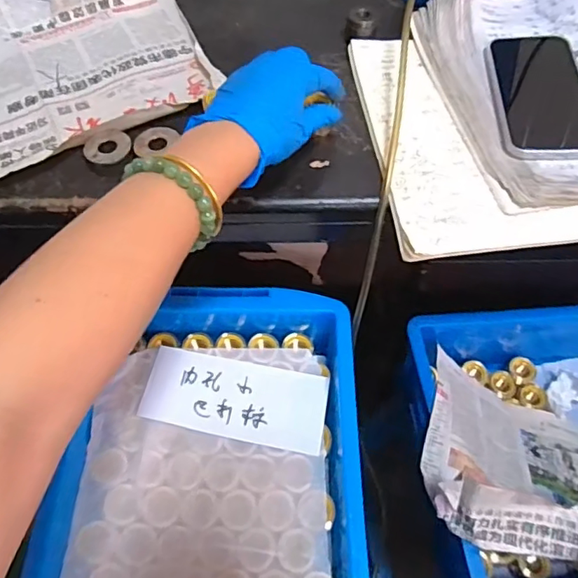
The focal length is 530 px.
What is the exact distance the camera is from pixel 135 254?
263mm

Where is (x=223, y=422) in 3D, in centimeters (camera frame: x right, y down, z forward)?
(-6.0, 11.5, 48.9)

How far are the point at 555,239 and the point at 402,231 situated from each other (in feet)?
0.379

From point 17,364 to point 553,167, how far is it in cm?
40.2

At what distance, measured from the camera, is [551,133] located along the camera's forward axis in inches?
33.04

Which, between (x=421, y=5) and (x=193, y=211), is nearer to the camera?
(x=193, y=211)

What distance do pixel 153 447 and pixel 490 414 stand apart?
1.169 feet

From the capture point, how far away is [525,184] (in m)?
0.418

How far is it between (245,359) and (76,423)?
0.891ft

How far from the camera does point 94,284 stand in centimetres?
24.6

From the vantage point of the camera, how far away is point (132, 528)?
0.448 meters

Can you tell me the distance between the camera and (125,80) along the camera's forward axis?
49.6 centimetres

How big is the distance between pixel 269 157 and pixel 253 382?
0.230 meters

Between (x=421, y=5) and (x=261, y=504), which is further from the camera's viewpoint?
(x=421, y=5)

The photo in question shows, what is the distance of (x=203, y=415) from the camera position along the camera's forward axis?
1.610 feet

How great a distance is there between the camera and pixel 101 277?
0.818 ft

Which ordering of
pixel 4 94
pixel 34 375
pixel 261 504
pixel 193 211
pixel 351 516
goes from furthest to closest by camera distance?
pixel 4 94 → pixel 261 504 → pixel 351 516 → pixel 193 211 → pixel 34 375

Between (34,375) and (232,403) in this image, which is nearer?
(34,375)

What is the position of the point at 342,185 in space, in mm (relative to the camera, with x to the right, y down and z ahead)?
(43, -89, 439)

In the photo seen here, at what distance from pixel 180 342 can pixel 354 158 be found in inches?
9.50

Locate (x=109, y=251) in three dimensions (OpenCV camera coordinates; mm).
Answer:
(-89, -20, 257)

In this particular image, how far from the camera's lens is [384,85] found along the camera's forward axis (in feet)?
1.601

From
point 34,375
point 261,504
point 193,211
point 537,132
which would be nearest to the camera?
point 34,375
